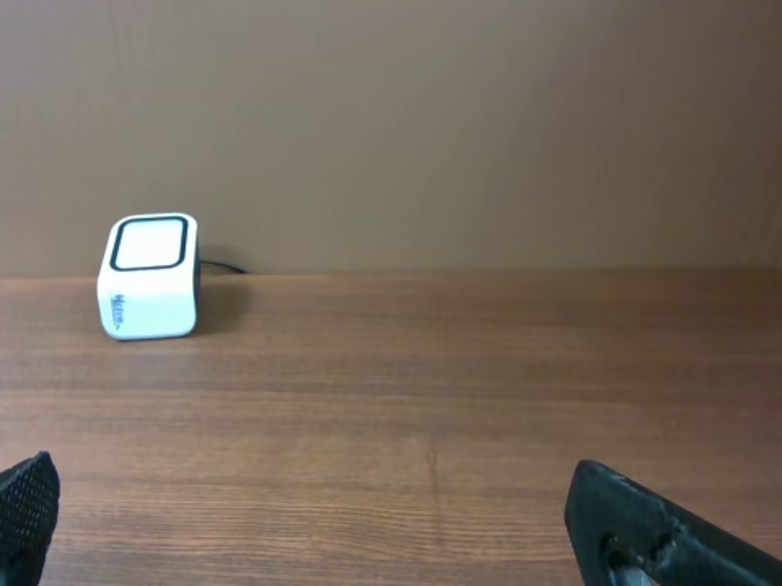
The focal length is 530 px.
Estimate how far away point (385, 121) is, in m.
0.56
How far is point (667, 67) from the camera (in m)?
0.52
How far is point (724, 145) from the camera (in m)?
0.56
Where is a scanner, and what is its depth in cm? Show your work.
Position in the image: (150, 279)
Edges: (98, 276), (199, 276)
Size in the image = 199 - 98 = 101 px
Actual size ≈ 9.5 cm
Distance from the camera = focal length · actual size / size in the image = 530 · 9.5 / 101 = 49.9 cm
